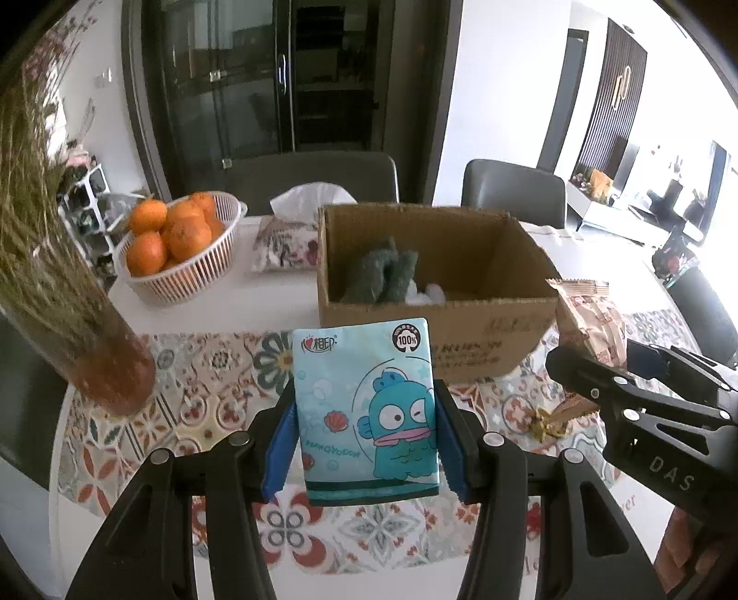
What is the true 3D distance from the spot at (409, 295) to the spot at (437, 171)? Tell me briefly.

Looks like 1.219 m.

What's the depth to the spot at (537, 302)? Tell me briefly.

The depth is 0.209 m.

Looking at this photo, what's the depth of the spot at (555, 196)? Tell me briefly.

0.623 m, roughly.

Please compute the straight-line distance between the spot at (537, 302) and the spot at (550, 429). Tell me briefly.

0.172 m or so.

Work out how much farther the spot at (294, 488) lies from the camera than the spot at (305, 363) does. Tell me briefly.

0.144 m behind.

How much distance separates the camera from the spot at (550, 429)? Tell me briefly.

Estimated at 0.262 m.

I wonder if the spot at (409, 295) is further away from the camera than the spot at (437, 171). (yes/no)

No

